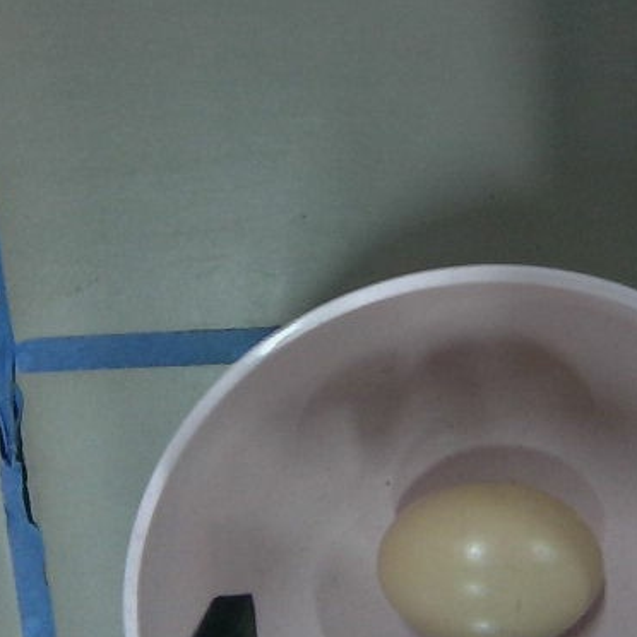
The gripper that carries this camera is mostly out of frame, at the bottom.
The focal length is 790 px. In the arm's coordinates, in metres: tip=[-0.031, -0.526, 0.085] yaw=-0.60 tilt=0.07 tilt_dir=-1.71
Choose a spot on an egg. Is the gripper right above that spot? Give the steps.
Egg: pixel (488, 565)
Spot straight below the gripper: (478, 539)
Offset right in the picture ≈ 0.002 m
Offset up in the picture ≈ -0.006 m
Picture right, in the arm's axes = (cos(yaw), sin(yaw)) = (cos(-0.60), sin(-0.60)) = (0.825, -0.565)
Picture up, in the arm's axes = (-sin(yaw), cos(yaw)) = (0.565, 0.825)
Move = offset right × picture right + offset up × picture up = 0.002 × (0.825, -0.565) + (-0.006) × (0.565, 0.825) = (-0.002, -0.006) m
New position = tip + move = (-0.031, -0.526) + (-0.002, -0.006) = (-0.033, -0.532) m
Length of the move = √((-0.002)² + (-0.006)²) = 0.006 m
Lined up (within 0.02 m)? 0.006 < 0.02, so yes
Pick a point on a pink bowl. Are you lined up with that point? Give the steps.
Pink bowl: pixel (565, 384)
Spot straight below the gripper: (478, 539)
Offset right in the picture ≈ 0.025 m
Offset up in the picture ≈ 0.032 m
Picture right, in the arm's axes = (cos(yaw), sin(yaw)) = (cos(-0.60), sin(-0.60)) = (0.825, -0.565)
Picture up, in the arm's axes = (-sin(yaw), cos(yaw)) = (0.565, 0.825)
Move = offset right × picture right + offset up × picture up = 0.025 × (0.825, -0.565) + 0.032 × (0.565, 0.825) = (0.039, 0.012) m
New position = tip + move = (-0.031, -0.526) + (0.039, 0.012) = (0.008, -0.514) m
Length of the move = √(0.039² + 0.012²) = 0.041 m
Lined up (within 0.02 m)? 0.041 ≥ 0.02, so no
